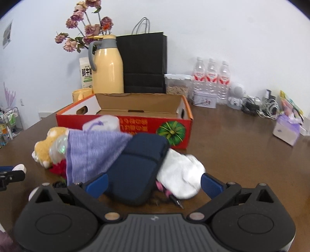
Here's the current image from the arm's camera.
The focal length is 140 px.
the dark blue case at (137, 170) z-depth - 0.191 m
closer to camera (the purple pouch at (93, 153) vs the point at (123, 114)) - The purple pouch at (93, 153)
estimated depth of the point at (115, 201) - 0.191 m
